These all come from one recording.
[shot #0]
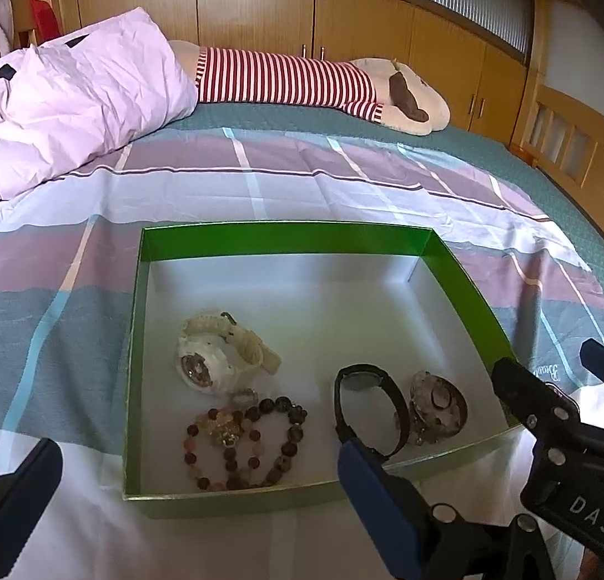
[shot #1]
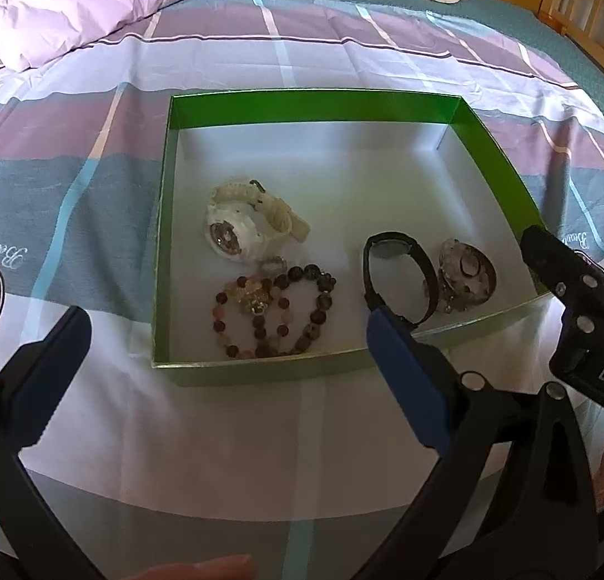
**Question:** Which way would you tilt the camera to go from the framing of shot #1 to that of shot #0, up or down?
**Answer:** Up

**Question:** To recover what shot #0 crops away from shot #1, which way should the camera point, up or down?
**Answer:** Down

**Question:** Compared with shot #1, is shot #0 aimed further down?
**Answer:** No

